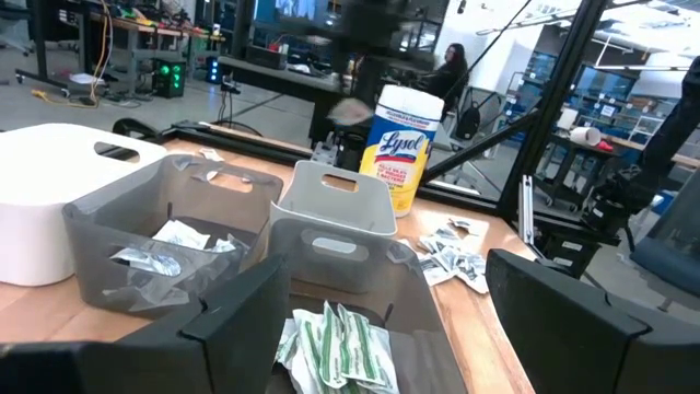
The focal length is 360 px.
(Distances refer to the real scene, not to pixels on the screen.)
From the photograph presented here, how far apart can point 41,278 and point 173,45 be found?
4.836 metres

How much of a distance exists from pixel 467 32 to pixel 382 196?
12.629ft

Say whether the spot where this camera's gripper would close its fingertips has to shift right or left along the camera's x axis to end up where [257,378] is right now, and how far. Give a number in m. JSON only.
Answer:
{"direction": "left", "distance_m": 0.032}

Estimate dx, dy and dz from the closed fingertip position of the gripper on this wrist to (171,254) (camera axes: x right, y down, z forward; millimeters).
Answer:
(-149, 22, 159)

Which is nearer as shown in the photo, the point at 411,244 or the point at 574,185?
the point at 411,244

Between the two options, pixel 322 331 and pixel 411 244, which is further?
pixel 411 244

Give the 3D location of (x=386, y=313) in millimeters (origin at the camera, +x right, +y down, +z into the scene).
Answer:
(34, 114, 357)

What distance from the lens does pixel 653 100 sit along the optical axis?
13.374 feet

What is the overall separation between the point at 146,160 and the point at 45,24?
14.951 ft

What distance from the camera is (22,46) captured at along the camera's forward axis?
3.805 m

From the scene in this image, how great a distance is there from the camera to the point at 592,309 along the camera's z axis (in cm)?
6.6

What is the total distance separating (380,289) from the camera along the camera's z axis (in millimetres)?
363

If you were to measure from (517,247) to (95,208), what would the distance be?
0.627 meters

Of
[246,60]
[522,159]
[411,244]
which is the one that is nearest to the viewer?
[411,244]

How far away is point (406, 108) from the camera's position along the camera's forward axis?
1.841 feet

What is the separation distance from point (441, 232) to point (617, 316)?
1.817 feet

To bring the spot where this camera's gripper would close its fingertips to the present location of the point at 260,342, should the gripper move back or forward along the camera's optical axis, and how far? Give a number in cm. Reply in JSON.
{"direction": "back", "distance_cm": 2.7}

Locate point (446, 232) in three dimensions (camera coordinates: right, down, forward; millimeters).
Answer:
(162, 55, 611)

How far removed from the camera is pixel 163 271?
0.906ft

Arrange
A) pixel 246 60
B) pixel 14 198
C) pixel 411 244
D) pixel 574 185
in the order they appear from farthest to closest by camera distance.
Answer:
1. pixel 574 185
2. pixel 246 60
3. pixel 411 244
4. pixel 14 198

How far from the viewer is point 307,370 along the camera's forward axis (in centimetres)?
25.2

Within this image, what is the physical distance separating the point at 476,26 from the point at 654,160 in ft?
11.419

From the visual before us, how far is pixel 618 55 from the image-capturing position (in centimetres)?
432.8

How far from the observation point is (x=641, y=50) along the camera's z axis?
424.0cm

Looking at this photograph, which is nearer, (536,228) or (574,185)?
(536,228)

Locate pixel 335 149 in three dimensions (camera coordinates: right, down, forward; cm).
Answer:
(-4.0, -11.4, 79.3)

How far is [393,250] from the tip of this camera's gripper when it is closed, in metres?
0.244
